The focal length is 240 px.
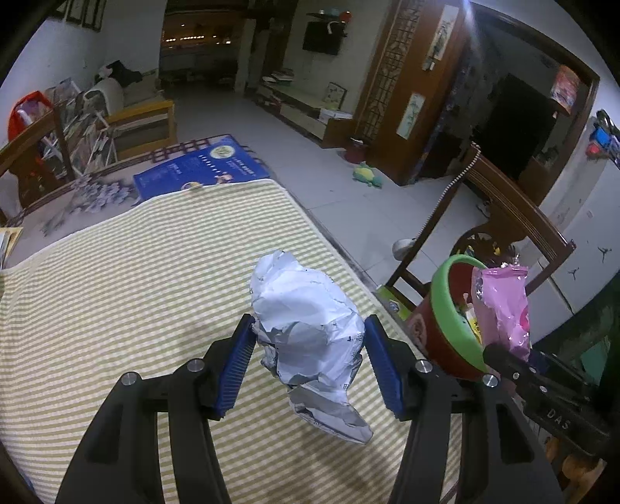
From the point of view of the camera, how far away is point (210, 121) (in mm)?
2387

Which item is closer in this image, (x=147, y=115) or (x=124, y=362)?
(x=124, y=362)

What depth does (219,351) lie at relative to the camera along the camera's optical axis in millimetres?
81

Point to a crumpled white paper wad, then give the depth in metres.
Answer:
(310,330), 0.097 metres

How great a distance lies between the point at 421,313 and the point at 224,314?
29.5 centimetres

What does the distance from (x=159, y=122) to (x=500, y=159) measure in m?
4.169

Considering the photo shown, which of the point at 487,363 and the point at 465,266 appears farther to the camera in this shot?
the point at 465,266

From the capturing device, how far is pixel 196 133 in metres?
2.107

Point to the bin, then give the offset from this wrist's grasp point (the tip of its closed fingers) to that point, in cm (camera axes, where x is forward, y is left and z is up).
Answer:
(446, 302), offset (15.0, -18.4, -2.1)

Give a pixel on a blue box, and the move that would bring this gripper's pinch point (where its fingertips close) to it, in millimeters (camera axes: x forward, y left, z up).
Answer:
[202, 166], offset (304, 225, 232)

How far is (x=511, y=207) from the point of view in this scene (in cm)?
44.7

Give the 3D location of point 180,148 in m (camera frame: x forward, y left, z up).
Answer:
(0.495, 0.330, 0.289)

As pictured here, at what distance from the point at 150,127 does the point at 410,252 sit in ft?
6.436

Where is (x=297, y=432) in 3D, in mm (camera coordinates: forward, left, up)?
(200, 12, -177)

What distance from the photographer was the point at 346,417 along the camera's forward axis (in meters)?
0.090

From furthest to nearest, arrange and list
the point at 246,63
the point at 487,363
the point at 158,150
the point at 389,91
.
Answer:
the point at 246,63 → the point at 389,91 → the point at 158,150 → the point at 487,363

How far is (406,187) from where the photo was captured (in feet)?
7.332

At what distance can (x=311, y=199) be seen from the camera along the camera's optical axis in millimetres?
1713

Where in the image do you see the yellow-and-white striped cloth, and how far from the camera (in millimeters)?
[136,290], 250 millimeters

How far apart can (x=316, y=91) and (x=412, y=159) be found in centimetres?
162.7

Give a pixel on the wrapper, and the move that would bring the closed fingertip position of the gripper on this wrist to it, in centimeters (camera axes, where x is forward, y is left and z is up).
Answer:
(504, 306), offset (-0.1, -14.3, 0.1)

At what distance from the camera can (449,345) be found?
0.260 m
